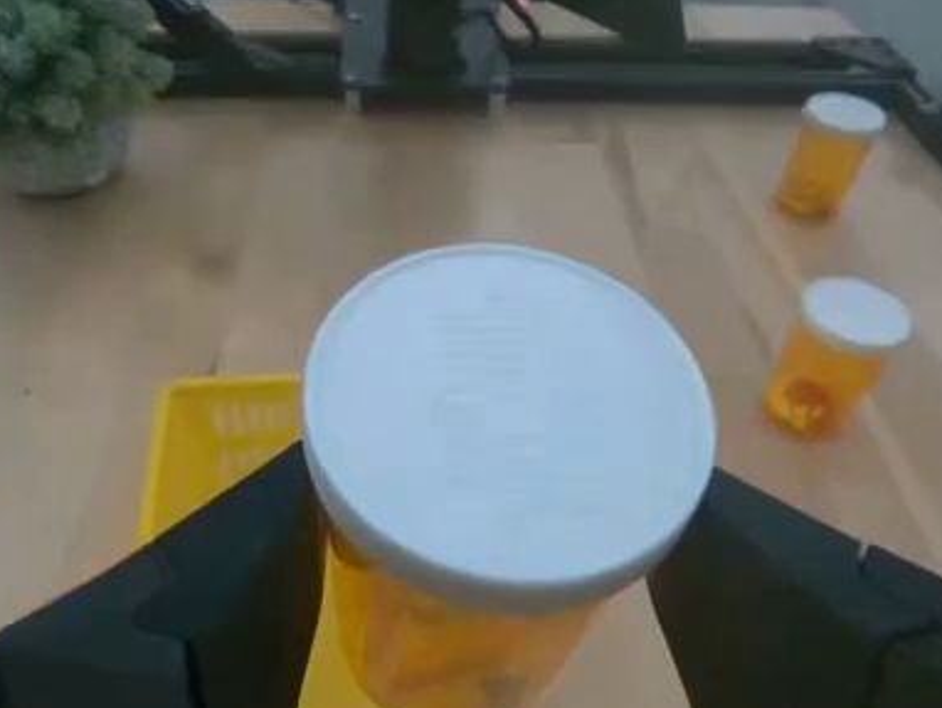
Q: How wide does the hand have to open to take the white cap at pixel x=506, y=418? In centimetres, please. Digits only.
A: 4.2
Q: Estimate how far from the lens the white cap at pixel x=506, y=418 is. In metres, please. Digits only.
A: 0.082
